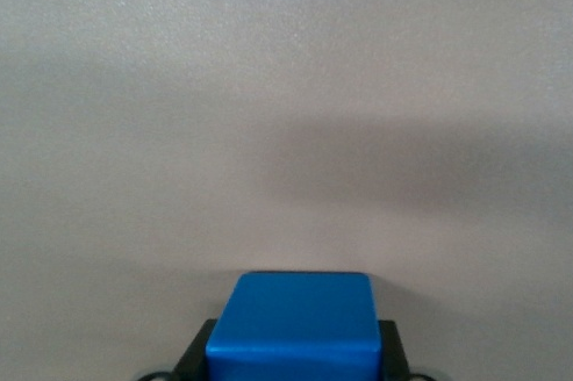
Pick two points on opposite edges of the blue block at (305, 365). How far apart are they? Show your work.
Physical span ≈ 4.7 cm
Edge pixels: (209, 365), (379, 365)
Span in the image = 379 − 209 = 170 px
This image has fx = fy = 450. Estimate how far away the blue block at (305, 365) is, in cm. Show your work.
Distance from the camera = focal length × physical span / span in the image = 450 × 4.7 / 170 = 12.4 cm
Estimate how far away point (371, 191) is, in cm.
16.2
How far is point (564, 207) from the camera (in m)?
0.161
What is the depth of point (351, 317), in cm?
14.2
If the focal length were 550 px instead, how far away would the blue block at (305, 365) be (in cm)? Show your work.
Distance from the camera = focal length × physical span / span in the image = 550 × 4.7 / 170 = 15.2 cm
